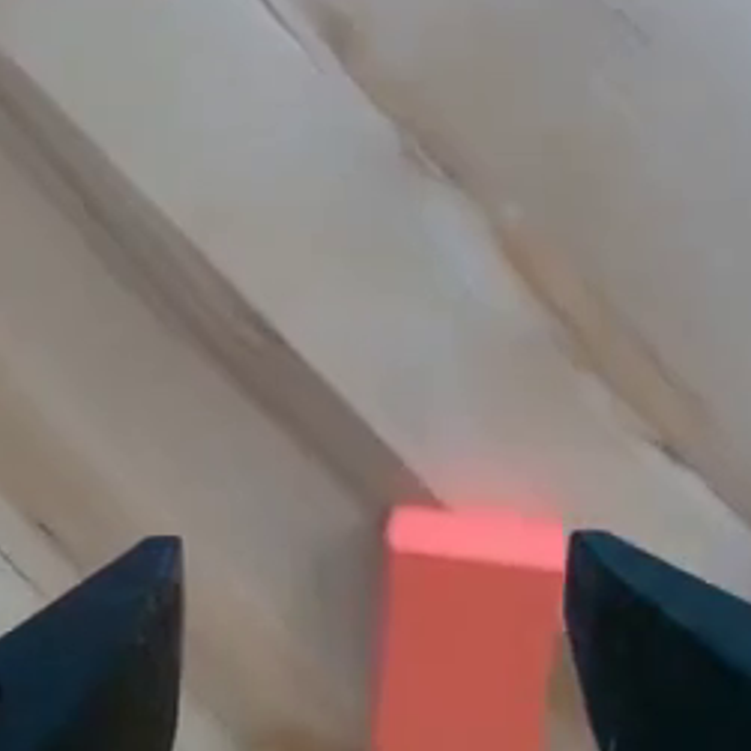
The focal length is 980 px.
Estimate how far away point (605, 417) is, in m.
0.162
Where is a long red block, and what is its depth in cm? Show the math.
Location: (477, 566)
Endpoints: (380, 676), (544, 687)
Span in the image = sqrt((544 - 380)^2 + (687 - 676)^2) = 164 px
Real span ≈ 2.8 cm
Distance from the camera = focal length * real span / span in the image = 980 * 2.8 / 164 = 16.7 cm
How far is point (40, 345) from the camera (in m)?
0.178
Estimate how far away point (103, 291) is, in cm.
17.2
